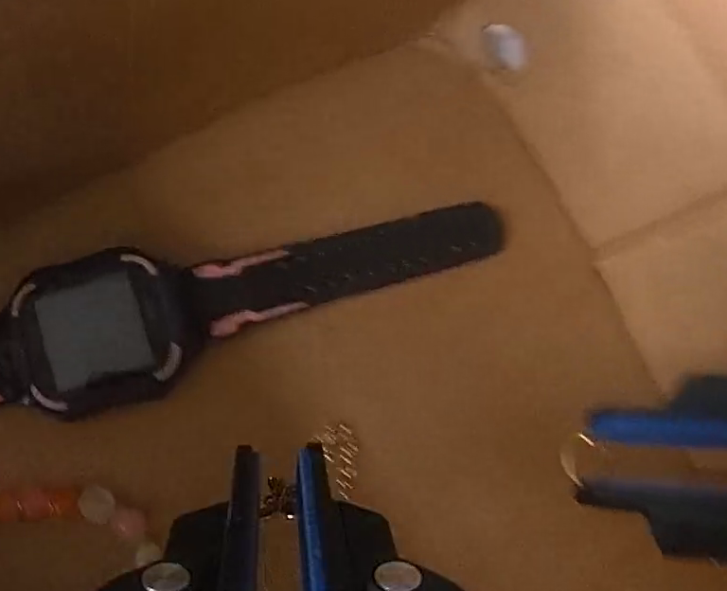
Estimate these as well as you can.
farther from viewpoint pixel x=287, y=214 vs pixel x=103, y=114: pixel x=287, y=214
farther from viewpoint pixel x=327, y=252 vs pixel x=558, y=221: pixel x=558, y=221
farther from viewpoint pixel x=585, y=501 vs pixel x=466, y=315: pixel x=466, y=315
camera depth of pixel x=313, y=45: 16 centimetres
